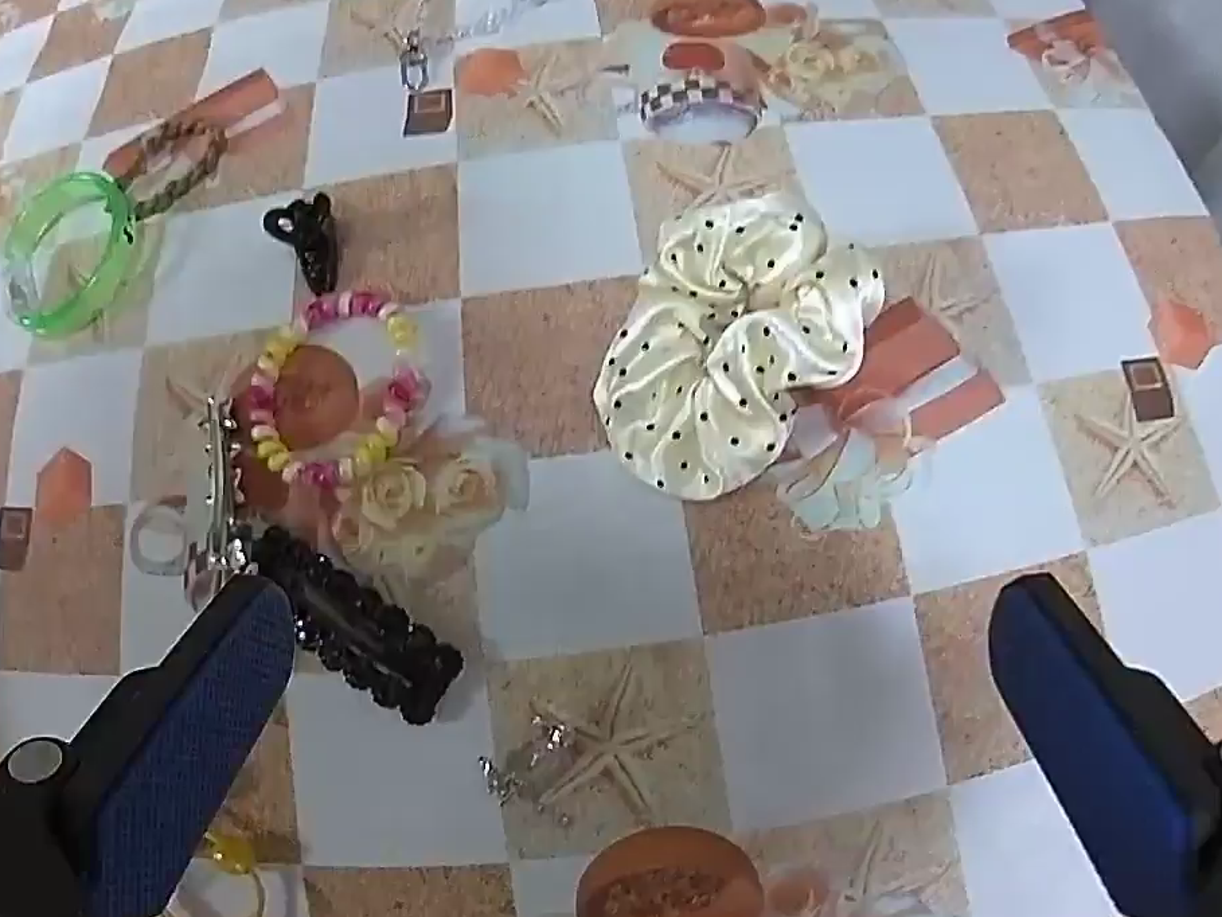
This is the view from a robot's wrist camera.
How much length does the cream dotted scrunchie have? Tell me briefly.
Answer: Looks like 9.8 cm.
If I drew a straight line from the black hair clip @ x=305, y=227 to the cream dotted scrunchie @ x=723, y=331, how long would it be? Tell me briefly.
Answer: Roughly 15.7 cm in a straight line.
